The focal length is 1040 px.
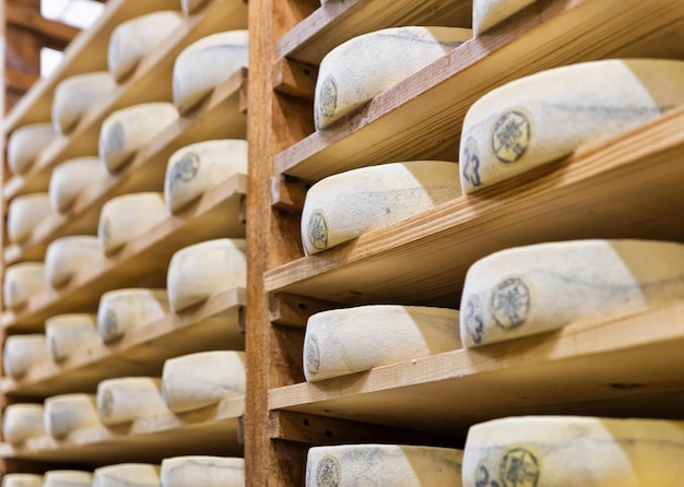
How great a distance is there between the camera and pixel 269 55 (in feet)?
5.13

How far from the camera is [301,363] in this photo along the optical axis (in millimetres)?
1483

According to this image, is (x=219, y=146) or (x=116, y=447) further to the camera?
(x=116, y=447)

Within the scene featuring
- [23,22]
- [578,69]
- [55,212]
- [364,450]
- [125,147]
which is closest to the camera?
[578,69]

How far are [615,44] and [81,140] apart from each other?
153 cm

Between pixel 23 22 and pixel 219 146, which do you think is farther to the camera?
pixel 23 22

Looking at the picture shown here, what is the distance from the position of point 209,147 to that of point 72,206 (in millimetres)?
701

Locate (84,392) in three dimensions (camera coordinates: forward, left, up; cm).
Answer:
(237, 59, -34)

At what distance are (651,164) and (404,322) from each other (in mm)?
386

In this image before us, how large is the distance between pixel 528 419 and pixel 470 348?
132mm

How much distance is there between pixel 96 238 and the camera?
7.29 feet

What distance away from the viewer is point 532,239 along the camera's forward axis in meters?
1.17

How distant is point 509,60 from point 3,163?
1.98m

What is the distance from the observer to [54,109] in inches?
95.0

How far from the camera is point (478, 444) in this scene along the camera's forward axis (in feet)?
3.22

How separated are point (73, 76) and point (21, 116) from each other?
34 cm

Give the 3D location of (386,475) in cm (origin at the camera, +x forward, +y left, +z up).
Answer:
(116, -5, -26)

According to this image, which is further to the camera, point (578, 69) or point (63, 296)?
point (63, 296)

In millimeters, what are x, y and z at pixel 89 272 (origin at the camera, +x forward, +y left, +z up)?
(2113, 513, -59)

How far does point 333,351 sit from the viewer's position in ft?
4.09

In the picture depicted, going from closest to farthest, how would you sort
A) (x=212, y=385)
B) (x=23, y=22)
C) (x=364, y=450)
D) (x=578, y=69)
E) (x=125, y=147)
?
(x=578, y=69) → (x=364, y=450) → (x=212, y=385) → (x=125, y=147) → (x=23, y=22)

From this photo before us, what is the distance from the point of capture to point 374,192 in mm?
1259

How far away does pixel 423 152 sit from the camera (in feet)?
4.68
